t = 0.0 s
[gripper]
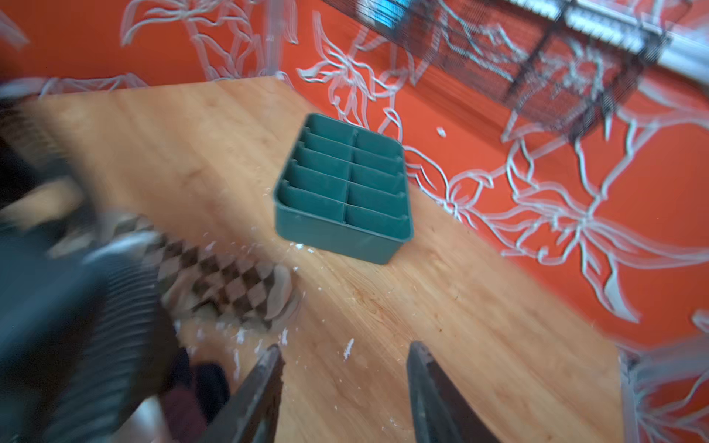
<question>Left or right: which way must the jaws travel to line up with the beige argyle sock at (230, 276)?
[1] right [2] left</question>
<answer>2</answer>
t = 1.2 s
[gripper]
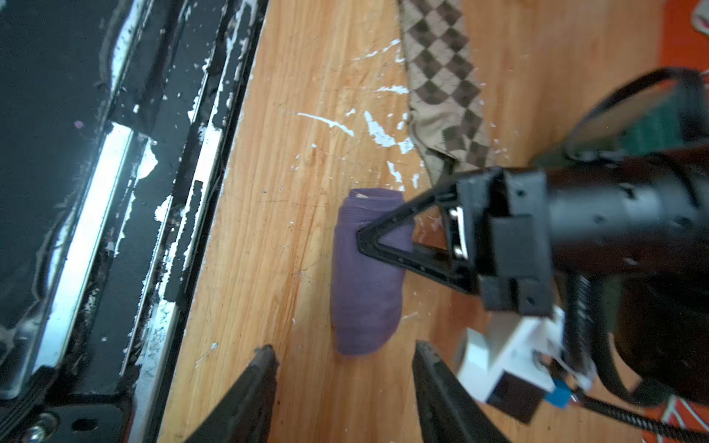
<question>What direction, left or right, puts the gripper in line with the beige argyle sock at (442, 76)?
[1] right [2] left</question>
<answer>1</answer>
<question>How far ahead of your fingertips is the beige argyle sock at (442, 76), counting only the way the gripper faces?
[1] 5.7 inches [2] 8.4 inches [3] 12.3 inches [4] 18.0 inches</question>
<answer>2</answer>
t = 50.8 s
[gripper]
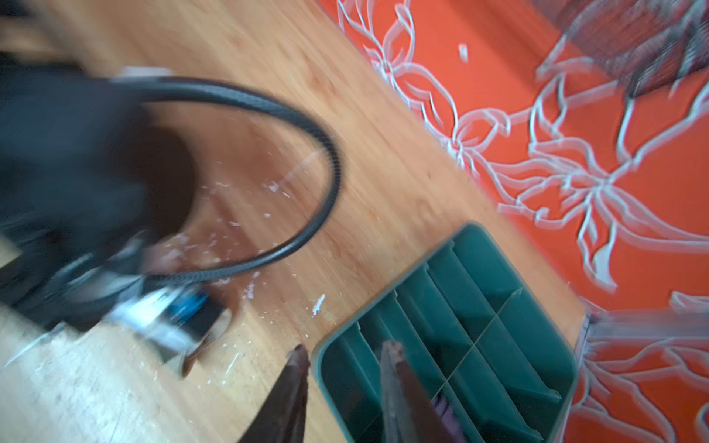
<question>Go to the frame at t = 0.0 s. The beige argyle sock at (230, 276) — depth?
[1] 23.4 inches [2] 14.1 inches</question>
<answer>2</answer>
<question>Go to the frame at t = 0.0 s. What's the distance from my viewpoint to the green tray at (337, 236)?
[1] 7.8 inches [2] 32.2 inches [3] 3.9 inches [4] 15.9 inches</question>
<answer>4</answer>
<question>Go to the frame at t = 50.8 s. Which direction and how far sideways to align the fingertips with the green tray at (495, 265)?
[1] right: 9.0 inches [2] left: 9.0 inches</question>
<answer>1</answer>
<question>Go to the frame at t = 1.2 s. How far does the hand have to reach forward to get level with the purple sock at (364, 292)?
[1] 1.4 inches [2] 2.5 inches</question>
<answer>2</answer>
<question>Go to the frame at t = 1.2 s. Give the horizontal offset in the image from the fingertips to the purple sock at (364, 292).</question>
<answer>Right: 0.5 inches.</answer>
